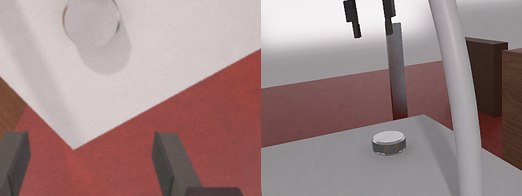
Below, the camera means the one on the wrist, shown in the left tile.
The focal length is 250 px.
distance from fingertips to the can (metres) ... 0.252
